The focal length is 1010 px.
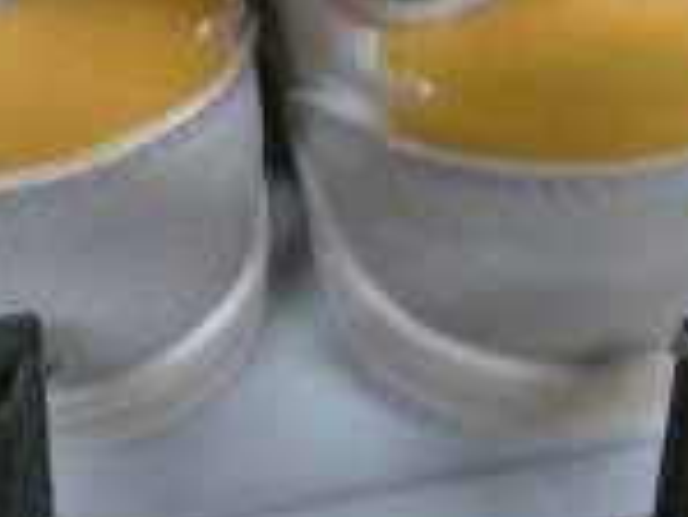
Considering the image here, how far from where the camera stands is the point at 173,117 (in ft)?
0.322

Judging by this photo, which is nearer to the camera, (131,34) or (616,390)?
(131,34)

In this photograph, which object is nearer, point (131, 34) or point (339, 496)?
point (131, 34)

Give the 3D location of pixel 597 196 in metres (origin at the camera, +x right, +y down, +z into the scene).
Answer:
(0.024, -0.006, 0.099)

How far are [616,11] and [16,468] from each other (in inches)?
2.55

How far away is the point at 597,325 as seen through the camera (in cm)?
11.4

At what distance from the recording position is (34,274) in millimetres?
101

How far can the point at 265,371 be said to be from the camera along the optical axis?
0.143m

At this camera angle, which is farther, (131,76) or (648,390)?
(648,390)

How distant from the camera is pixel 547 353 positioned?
4.62 inches

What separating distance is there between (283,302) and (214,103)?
0.051 m

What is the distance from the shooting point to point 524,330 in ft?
0.377

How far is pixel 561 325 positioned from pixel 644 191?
0.82 inches

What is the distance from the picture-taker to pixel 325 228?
126mm

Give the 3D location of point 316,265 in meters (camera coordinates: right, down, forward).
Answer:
(-0.004, 0.001, 0.137)

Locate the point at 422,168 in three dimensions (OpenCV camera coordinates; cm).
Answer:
(0.8, -0.9, 10.3)

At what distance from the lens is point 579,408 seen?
0.408 feet

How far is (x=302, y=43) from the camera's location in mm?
110

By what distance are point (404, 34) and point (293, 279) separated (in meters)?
0.059

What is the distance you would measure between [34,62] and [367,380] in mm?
72

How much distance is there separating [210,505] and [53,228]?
51mm
